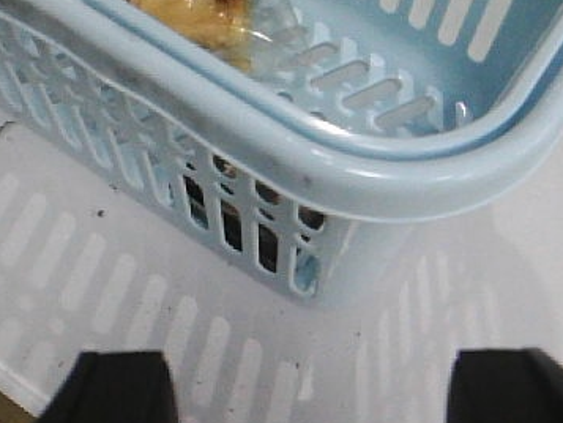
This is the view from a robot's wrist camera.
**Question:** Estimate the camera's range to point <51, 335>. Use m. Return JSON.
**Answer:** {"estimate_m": 0.369}

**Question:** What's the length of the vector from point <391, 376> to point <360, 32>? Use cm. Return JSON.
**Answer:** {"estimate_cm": 20.2}

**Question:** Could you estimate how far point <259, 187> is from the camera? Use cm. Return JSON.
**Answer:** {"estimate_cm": 28.8}

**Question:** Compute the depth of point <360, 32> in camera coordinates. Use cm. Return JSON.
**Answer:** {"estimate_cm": 45.5}

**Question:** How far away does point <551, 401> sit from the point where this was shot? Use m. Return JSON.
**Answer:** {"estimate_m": 0.097}

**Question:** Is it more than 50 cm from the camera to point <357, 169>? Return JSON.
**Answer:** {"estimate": false}

